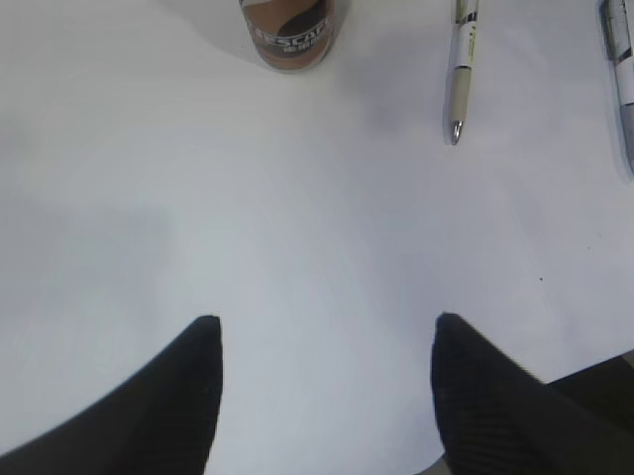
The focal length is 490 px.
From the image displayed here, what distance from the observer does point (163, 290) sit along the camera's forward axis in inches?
13.76

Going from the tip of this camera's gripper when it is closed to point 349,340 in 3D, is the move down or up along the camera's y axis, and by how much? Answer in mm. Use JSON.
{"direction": "down", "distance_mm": 53}

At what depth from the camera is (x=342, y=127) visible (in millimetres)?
354

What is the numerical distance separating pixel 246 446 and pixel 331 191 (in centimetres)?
19.0

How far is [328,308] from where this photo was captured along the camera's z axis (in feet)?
1.139

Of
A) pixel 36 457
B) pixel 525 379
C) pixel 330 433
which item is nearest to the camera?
pixel 36 457

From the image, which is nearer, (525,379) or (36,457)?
(36,457)

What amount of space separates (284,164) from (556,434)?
29.8 centimetres

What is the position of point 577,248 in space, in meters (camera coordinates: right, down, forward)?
(0.183, 0.019, 0.348)

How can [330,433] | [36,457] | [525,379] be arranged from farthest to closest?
1. [330,433]
2. [525,379]
3. [36,457]

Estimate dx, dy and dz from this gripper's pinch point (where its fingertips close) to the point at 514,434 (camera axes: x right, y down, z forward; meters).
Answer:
(0.028, 0.001, -0.046)

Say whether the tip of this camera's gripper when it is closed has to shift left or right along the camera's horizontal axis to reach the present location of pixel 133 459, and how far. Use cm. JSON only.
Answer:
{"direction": "left", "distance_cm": 2.8}

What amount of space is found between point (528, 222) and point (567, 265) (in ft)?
0.133

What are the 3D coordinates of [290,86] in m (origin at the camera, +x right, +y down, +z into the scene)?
(-0.020, -0.099, 0.356)

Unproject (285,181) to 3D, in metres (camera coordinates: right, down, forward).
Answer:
(-0.023, -0.029, 0.352)

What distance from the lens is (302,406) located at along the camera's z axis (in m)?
0.344

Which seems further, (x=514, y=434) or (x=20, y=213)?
(x=20, y=213)

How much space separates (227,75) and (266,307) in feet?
0.561

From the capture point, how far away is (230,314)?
0.348m

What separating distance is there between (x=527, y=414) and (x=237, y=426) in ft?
0.998

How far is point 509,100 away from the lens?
0.354m

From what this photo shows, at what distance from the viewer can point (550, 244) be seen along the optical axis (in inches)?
13.70

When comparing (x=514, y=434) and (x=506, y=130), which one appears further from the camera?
(x=506, y=130)

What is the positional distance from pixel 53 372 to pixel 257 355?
0.472 feet

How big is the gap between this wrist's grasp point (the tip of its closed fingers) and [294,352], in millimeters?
234

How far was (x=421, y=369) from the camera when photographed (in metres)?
0.344

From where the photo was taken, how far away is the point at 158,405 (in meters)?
0.080
